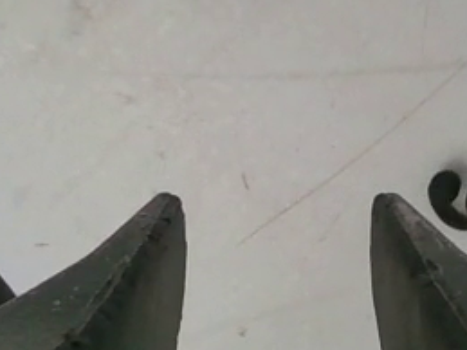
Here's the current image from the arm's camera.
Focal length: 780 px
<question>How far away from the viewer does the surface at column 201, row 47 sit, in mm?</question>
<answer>303mm.</answer>
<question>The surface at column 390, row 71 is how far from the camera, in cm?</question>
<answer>28.7cm.</answer>
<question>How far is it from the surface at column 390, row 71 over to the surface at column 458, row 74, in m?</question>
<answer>0.025m.</answer>
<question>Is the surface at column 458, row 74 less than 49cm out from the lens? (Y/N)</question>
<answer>Y.</answer>
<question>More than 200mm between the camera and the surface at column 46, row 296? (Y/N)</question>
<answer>N.</answer>
